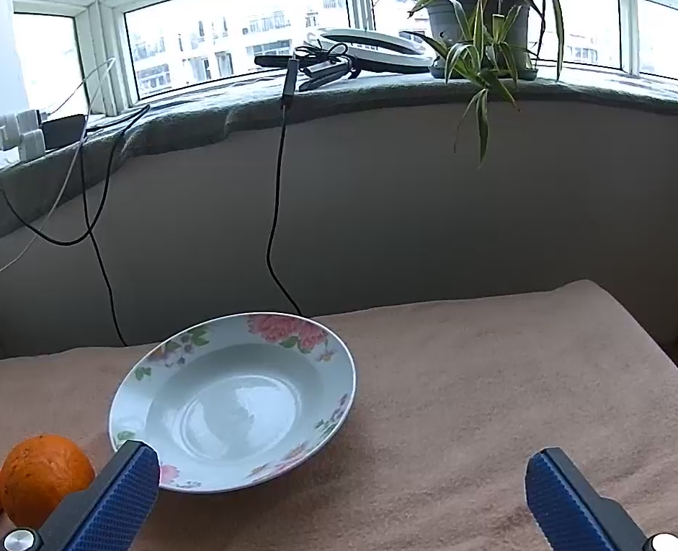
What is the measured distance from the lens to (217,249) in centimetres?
51.4

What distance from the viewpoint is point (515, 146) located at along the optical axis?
0.489 metres

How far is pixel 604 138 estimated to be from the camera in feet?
1.593

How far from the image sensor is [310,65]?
511 millimetres

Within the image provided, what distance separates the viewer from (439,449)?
0.261m

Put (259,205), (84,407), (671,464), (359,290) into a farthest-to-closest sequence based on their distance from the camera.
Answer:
(359,290) > (259,205) > (84,407) > (671,464)

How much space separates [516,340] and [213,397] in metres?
0.248

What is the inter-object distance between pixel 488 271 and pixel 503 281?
30 millimetres

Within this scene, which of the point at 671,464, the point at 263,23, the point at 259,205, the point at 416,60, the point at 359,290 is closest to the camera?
the point at 671,464

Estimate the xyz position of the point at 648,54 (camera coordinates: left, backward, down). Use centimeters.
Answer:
(-108.3, -114.6, -82.0)

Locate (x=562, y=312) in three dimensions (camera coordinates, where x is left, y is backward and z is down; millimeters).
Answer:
(-204, -369, 30)

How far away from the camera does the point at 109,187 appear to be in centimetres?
46.9

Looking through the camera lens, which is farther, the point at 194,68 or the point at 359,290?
the point at 194,68

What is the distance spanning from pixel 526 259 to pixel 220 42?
1036 millimetres

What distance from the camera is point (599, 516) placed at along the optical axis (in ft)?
0.223

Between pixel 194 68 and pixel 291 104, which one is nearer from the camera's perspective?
pixel 291 104

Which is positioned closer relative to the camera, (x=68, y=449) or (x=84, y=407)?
(x=68, y=449)

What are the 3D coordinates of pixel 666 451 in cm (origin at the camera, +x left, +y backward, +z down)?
(-21.9, -21.8, 10.9)

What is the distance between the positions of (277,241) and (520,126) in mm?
322

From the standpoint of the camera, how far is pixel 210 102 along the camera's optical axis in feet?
1.626

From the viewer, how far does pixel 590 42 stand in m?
1.152

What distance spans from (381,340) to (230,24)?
1110 mm

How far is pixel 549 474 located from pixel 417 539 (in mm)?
150
